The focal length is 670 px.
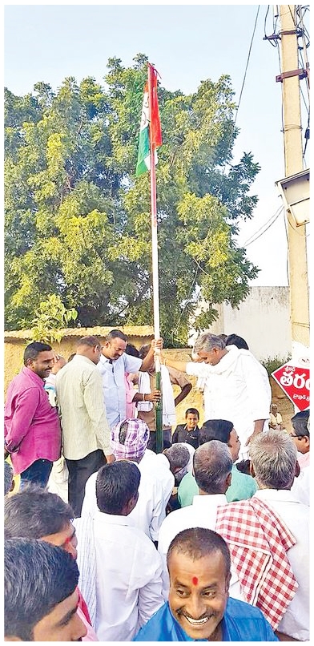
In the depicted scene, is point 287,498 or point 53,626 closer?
point 53,626

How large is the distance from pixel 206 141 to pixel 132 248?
1095 mm

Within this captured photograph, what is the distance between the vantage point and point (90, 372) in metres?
2.88

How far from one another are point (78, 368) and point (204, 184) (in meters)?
2.97

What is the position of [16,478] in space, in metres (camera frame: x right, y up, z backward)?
(-0.64, -0.71, -3.03)

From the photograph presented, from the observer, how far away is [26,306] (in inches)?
193

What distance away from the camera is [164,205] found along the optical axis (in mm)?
5254

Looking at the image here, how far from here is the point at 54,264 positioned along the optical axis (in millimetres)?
5020

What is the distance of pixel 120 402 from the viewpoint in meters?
3.28

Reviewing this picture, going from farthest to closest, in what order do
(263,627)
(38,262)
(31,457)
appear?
(38,262) > (31,457) > (263,627)

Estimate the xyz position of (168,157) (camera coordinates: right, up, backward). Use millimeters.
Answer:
(94, 1344, -5406)

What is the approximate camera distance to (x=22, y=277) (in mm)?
4918

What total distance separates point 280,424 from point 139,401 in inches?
55.5

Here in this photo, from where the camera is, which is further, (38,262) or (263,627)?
(38,262)

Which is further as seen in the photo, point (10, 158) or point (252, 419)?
point (10, 158)

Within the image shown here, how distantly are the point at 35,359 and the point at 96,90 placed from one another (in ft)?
12.1

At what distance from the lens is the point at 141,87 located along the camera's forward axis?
219 inches

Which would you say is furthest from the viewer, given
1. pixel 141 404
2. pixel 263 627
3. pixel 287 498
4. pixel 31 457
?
pixel 141 404

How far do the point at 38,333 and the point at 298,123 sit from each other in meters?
2.25

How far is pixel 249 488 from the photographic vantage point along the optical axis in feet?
6.70

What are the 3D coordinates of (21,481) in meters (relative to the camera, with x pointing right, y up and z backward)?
(-0.56, -0.66, -2.76)

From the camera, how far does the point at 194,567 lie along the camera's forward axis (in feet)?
4.41

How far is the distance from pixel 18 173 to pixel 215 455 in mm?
3830
